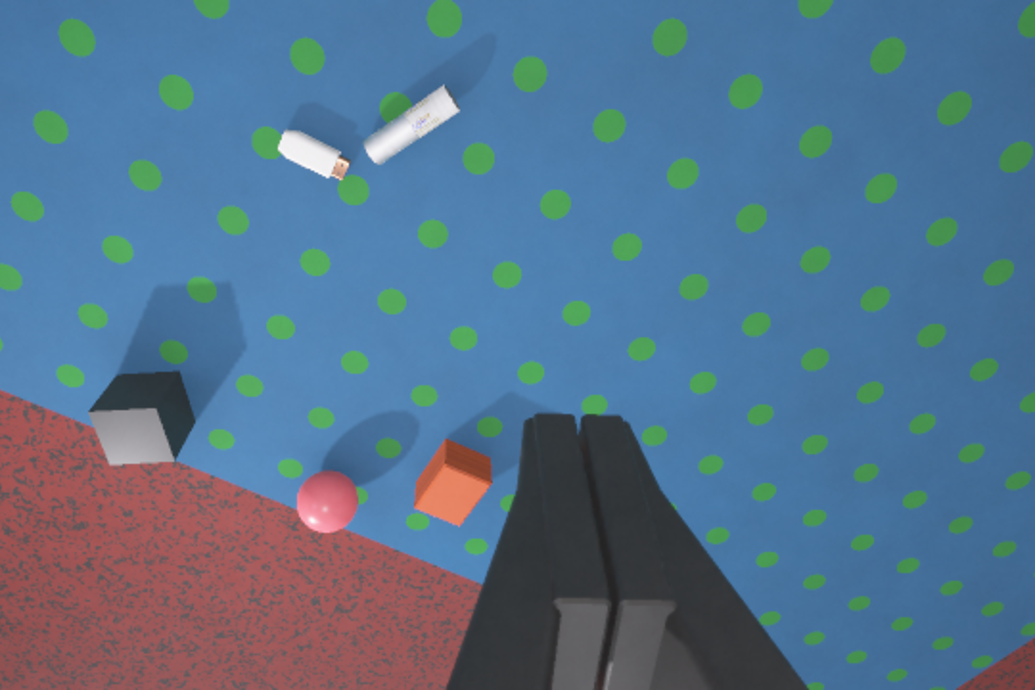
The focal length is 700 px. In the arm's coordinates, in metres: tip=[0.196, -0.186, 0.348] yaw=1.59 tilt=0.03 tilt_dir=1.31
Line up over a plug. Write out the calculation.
Plug: at (313, 154)
Where the gripper would land: (501, 129)
Error right in the image ≈ -0.095 m
Error up in the image ≈ -0.013 m
Image right, in the arm's axes = (cos(yaw), sin(yaw)) = (cos(1.59), sin(1.59)) = (-0.019, 1.000)
Image up, in the arm's axes = (-sin(yaw), cos(yaw)) = (-1.000, -0.019)
Move = error right × image right + error up × image up = -0.095 × (-0.019, 1.000) + (-0.013) × (-1.000, -0.019) = (0.015, -0.095) m
New position = tip + move = (0.196, -0.186) + (0.015, -0.095) = (0.211, -0.281) m
Distance to move = √(0.015² + (-0.095)²) = 0.096 m
Lined up before the move (within 0.02 m)? 0.096 ≥ 0.02, so no
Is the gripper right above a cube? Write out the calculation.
Cube: at (142, 418)
Where the gripper would land: (501, 129)
Error right in the image ≈ -0.201 m
Error up in the image ≈ -0.158 m
Image right, in the arm's axes = (cos(yaw), sin(yaw)) = (cos(1.59), sin(1.59)) = (-0.019, 1.000)
Image up, in the arm's axes = (-sin(yaw), cos(yaw)) = (-1.000, -0.019)
Move = error right × image right + error up × image up = -0.201 × (-0.019, 1.000) + (-0.158) × (-1.000, -0.019) = (0.162, -0.198) m
New position = tip + move = (0.196, -0.186) + (0.162, -0.198) = (0.358, -0.384) m
Distance to move = √(0.162² + (-0.198)²) = 0.256 m
Lined up (within 0.02 m)? 0.256 ≥ 0.02, so no
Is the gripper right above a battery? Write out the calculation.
Battery: at (411, 125)
Where the gripper would land: (501, 129)
Error right in the image ≈ -0.045 m
Error up in the image ≈ 0.004 m
Image right, in the arm's axes = (cos(yaw), sin(yaw)) = (cos(1.59), sin(1.59)) = (-0.019, 1.000)
Image up, in the arm's axes = (-sin(yaw), cos(yaw)) = (-1.000, -0.019)
Move = error right × image right + error up × image up = -0.045 × (-0.019, 1.000) + 0.004 × (-1.000, -0.019) = (-0.003, -0.045) m
New position = tip + move = (0.196, -0.186) + (-0.003, -0.045) = (0.193, -0.231) m
Distance to move = √((-0.003)² + (-0.045)²) = 0.045 m
Lined up (within 0.02 m)? 0.045 ≥ 0.02, so no
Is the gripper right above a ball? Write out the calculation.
Ball: at (326, 501)
Where the gripper would land: (501, 129)
Error right in the image ≈ -0.101 m
Error up in the image ≈ -0.225 m
Image right, in the arm's axes = (cos(yaw), sin(yaw)) = (cos(1.59), sin(1.59)) = (-0.019, 1.000)
Image up, in the arm's axes = (-sin(yaw), cos(yaw)) = (-1.000, -0.019)
Move = error right × image right + error up × image up = -0.101 × (-0.019, 1.000) + (-0.225) × (-1.000, -0.019) = (0.227, -0.097) m
New position = tip + move = (0.196, -0.186) + (0.227, -0.097) = (0.423, -0.283) m
Distance to move = √(0.227² + (-0.097)²) = 0.247 m
Lined up (within 0.02 m)? 0.247 ≥ 0.02, so no
